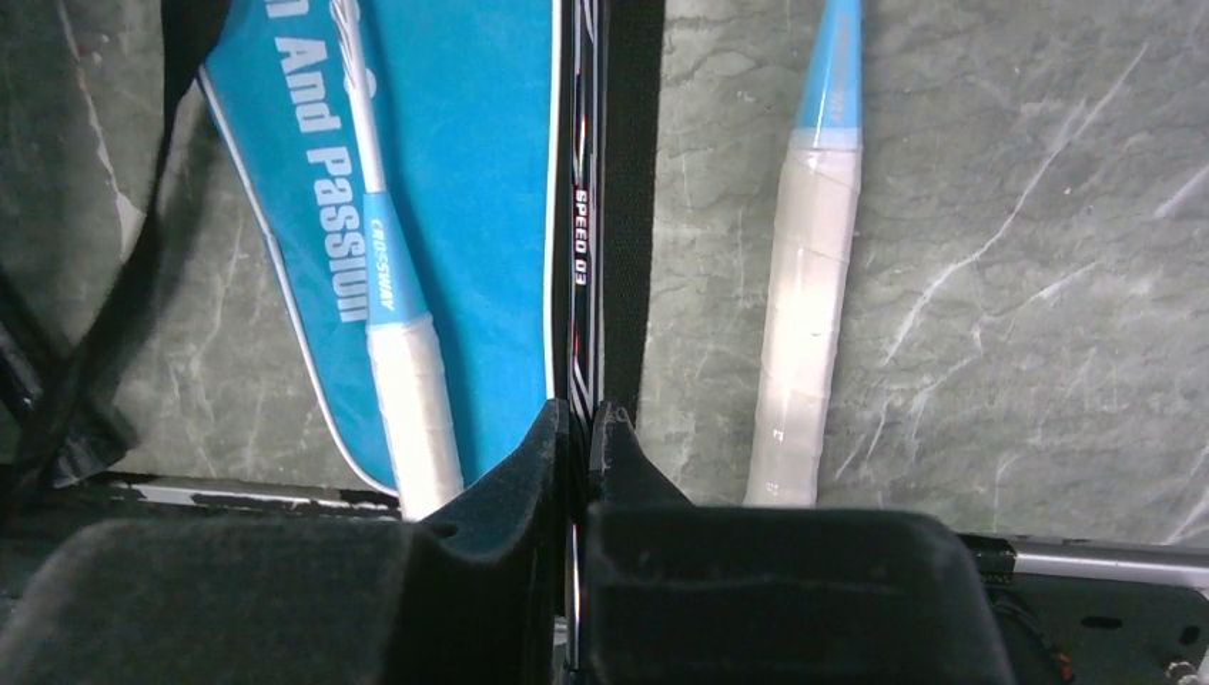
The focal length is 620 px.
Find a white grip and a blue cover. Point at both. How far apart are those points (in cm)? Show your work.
White grip: at (405, 350), depth ≈ 22.8 cm
Blue cover: at (459, 53), depth ≈ 21.2 cm
Gap in the image plane ≈ 10.5 cm
Depth gap = 22.8 - 21.2 = 1.6 cm
Distance = sqrt(gap in the image plane^2 + depth gap^2) = sqrt(10.5^2 + 1.6^2) = 10.6 cm
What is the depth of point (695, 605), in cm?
3.0
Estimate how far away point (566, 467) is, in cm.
10.3
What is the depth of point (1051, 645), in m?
0.260
